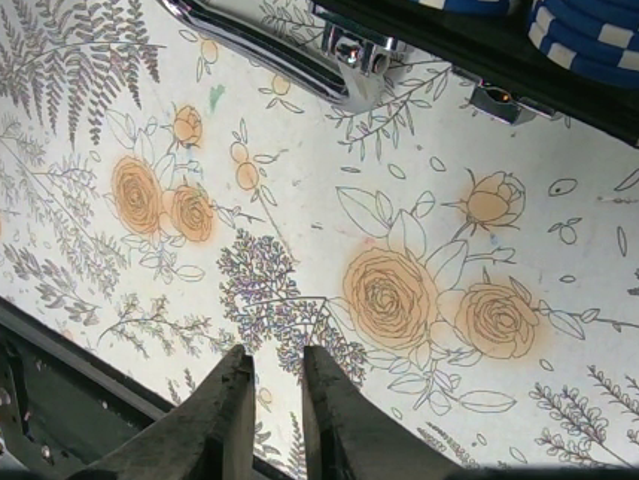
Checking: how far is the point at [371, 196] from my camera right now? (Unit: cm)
23.0 centimetres
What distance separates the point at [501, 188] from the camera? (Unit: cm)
20.0 centimetres
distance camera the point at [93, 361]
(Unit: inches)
15.6 inches
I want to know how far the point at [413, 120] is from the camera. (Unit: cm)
21.3 centimetres
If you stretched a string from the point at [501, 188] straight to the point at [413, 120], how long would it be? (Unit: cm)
3.6 centimetres
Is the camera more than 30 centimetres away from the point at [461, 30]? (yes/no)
no
